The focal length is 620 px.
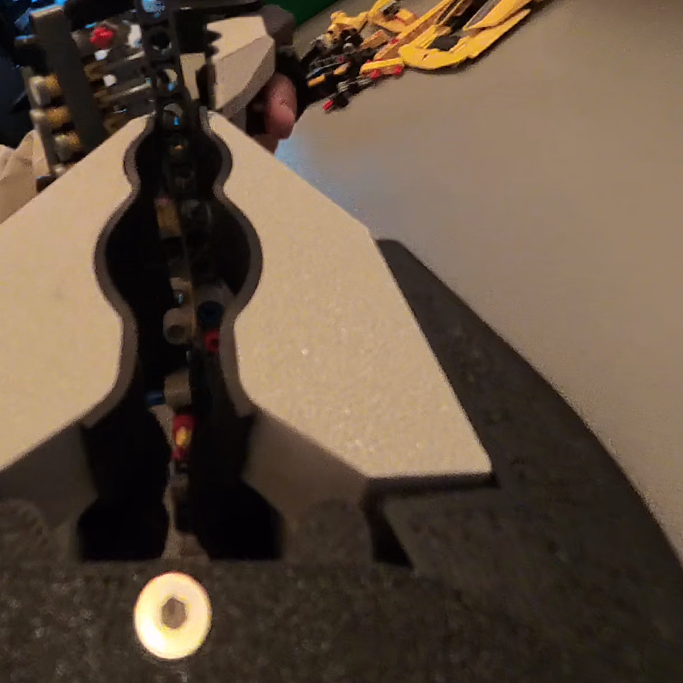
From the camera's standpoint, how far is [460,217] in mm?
319

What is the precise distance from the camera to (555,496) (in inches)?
2.93

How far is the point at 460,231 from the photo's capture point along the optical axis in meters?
0.314

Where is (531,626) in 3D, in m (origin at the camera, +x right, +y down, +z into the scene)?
(0.014, 0.022, 0.065)

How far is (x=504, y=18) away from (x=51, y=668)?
1.429ft

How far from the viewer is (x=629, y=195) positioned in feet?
0.931

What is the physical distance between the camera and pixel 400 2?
1.666 feet

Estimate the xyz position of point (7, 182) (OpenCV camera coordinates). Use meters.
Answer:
(-0.240, -0.111, 0.400)

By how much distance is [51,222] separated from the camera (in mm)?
90

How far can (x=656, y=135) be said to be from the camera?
0.972 feet

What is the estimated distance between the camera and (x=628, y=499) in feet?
0.249

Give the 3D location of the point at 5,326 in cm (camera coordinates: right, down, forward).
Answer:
(-4.3, -0.1, 7.5)

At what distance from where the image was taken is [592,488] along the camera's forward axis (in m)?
0.076
